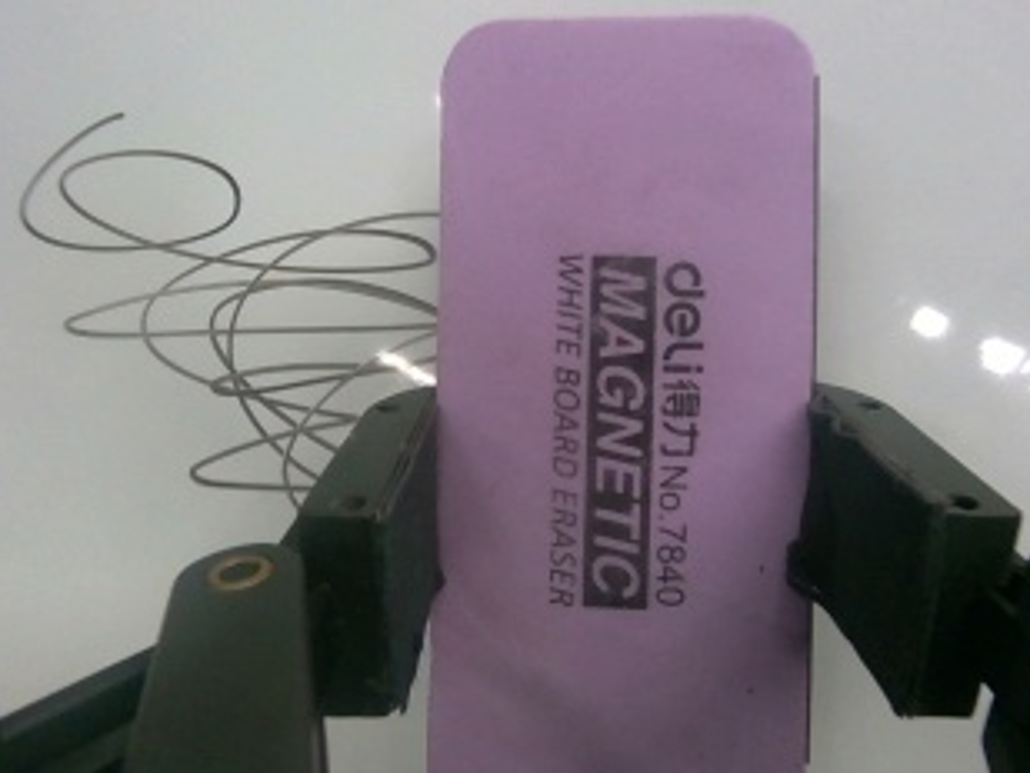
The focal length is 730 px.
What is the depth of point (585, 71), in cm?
9.3
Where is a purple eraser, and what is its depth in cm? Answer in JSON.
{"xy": [628, 328], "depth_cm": 9.3}
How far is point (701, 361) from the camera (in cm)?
9.4
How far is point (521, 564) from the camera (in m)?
0.095
